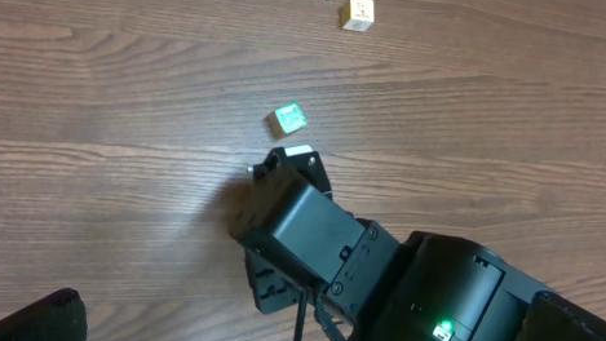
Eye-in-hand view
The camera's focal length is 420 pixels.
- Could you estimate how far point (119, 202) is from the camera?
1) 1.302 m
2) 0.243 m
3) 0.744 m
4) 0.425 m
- 4
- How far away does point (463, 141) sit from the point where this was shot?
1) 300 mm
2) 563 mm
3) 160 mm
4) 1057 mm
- 2
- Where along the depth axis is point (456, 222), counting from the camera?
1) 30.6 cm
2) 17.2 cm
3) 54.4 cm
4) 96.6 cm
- 3
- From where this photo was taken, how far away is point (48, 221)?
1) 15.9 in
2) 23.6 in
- 1
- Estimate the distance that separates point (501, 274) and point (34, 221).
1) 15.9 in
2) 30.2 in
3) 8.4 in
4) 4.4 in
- 1
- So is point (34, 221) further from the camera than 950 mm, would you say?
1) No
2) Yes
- 1
